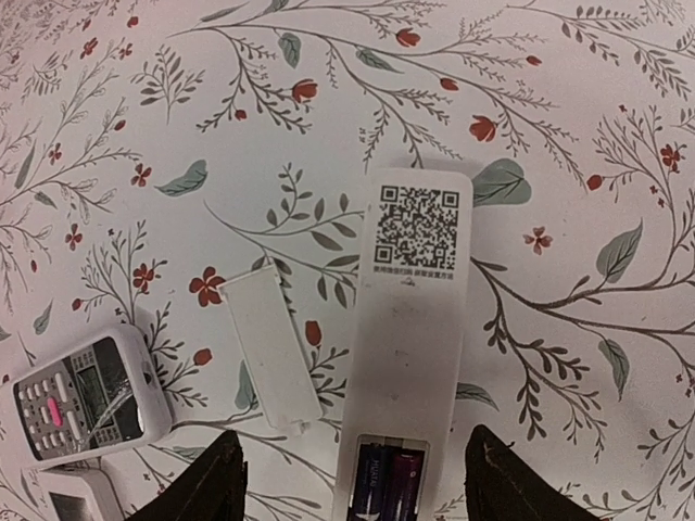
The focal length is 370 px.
Measure how far the point at (649, 143) and the point at (36, 191) are from each other. Give it in meters. Format: JSON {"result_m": 0.335}
hey which is further back, the point at (36, 191) or the point at (269, 223)
Format: JSON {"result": "point at (36, 191)"}
I want to know how far the point at (559, 41) is from the camera. Give it in meters. Format: JSON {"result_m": 0.136}
Please report the distance between the lens and the point at (144, 18). Give it in meters. Format: JSON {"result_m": 0.174}
What's the distance to the point at (387, 304) from the camera position, in meters? Format: JSON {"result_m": 0.113}
Depth of the point at (649, 143) from the viewer, in meters? Format: JSON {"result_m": 0.125}
For this image, determine the depth of the point at (141, 116). Give it in meters. Format: JSON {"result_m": 0.162}
how far the point at (144, 18) from the point at (387, 304)
Give it in meters. Format: JSON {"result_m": 0.223}
